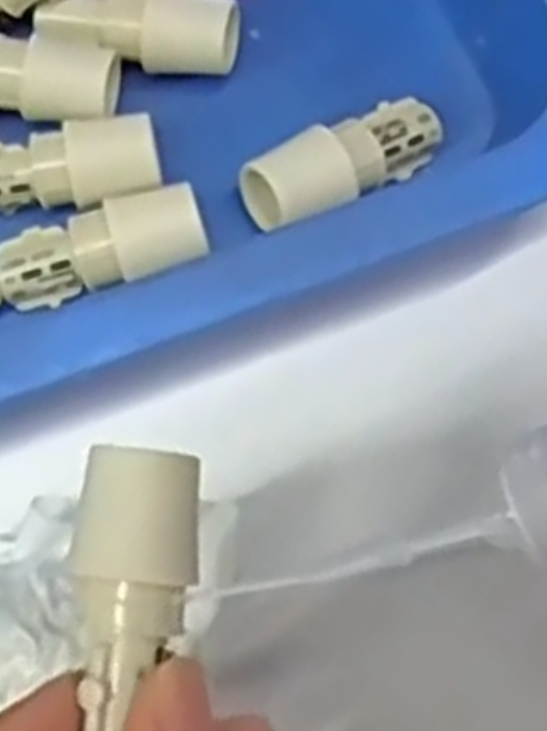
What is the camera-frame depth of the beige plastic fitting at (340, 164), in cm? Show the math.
Edges: (242, 202), (439, 119)
Physical size across the view ≈ 5.6 cm
Apparent size = √((439 - 242)² + (202 - 119)²) = 214 px
Focal length ≈ 1260 px
Depth = focal length × physical size / apparent size = 1260 × 5.6 / 214 = 33.0 cm
